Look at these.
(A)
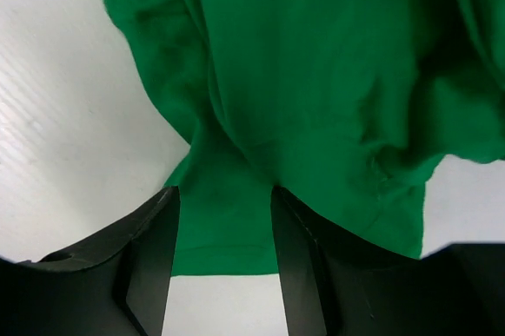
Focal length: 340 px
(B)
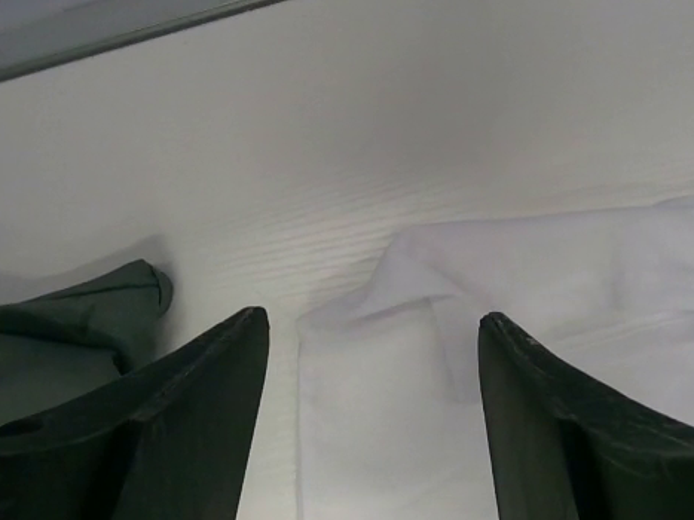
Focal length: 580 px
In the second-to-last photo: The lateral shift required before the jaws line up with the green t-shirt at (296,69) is 0.030 meters right.
